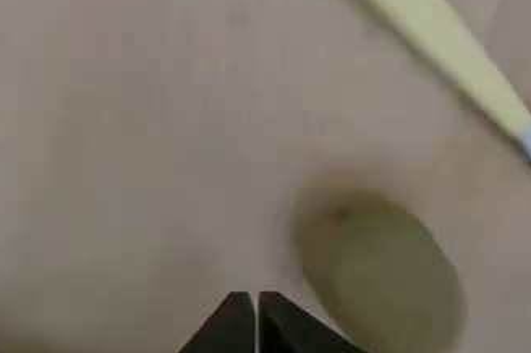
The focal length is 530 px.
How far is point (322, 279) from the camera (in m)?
0.20
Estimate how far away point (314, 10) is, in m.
0.19
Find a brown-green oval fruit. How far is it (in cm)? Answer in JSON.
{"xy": [381, 274], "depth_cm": 18.5}
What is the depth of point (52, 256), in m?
0.21
